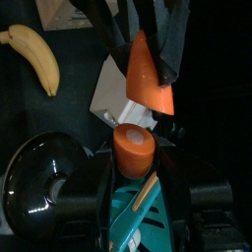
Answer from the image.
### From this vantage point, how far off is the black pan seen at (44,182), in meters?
Somewhere near 0.201 meters.

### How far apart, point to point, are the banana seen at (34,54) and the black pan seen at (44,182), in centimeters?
They're about 14.1 centimeters apart.

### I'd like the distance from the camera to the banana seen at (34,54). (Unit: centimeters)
Looks like 22.8 centimeters.

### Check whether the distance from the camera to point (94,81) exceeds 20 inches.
Nope.

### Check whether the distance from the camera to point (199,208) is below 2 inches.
Nope.

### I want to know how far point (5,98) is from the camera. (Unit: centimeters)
I'd say 23.0 centimeters.

